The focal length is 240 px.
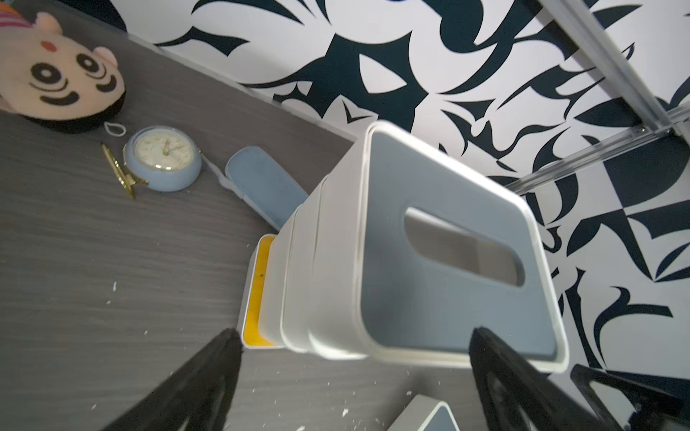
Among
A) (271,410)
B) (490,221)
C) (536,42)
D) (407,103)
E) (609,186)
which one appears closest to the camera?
(490,221)

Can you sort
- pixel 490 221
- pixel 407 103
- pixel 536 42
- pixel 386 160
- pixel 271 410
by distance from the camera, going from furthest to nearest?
pixel 407 103 > pixel 536 42 > pixel 271 410 > pixel 490 221 > pixel 386 160

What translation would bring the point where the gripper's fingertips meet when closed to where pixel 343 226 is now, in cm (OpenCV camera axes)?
(-0.5, -4.1, 4.0)

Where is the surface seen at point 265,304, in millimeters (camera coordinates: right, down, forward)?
(-98, 103, 273)

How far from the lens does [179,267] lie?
1.133ft

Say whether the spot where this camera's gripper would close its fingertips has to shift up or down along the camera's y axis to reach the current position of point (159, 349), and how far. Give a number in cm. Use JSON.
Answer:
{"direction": "down", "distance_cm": 11.8}

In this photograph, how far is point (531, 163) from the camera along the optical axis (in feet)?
2.387

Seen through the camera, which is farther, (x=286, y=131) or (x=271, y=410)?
(x=286, y=131)

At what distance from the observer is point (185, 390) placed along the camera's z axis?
68 mm

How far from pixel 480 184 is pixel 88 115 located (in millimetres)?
462

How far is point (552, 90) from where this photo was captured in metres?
0.521

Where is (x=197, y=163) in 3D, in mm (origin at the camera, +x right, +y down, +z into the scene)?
(-239, -64, 373)

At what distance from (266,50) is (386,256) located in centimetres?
47.5

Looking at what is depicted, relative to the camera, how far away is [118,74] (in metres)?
0.332

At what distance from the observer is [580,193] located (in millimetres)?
669

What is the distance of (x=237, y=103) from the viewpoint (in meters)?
0.476

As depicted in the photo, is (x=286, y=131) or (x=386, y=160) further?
(x=286, y=131)

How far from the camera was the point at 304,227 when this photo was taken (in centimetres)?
20.1

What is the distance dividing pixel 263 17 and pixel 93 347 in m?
0.491

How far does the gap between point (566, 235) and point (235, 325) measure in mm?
840

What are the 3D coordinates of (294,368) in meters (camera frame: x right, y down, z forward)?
(-0.088, 0.235, 0.375)

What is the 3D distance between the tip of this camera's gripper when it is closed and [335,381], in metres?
0.375

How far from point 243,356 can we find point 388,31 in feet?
1.792

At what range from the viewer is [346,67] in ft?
1.568

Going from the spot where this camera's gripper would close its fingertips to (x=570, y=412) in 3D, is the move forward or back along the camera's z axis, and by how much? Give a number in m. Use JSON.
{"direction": "back", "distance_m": 0.037}

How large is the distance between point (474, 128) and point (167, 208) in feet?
2.224

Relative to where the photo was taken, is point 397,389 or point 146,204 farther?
point 397,389
